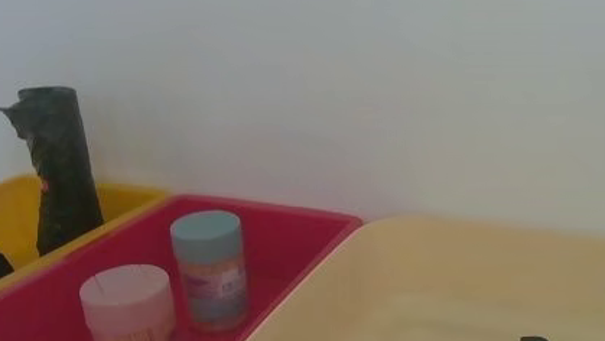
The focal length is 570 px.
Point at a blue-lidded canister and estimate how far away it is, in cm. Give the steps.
Pixel: (207, 242)
Edges: (203, 211), (218, 330)
Apparent span = sqrt((218 - 203)^2 + (330 - 211)^2) = 120 px
True span ≈ 8.8 cm
Depth = focal length * true span / apparent span = 570 * 8.8 / 120 = 41.8 cm
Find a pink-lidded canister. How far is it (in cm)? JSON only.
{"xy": [127, 299], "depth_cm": 31.4}
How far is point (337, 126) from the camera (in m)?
0.44
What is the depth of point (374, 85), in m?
0.41
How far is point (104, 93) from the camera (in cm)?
49.5
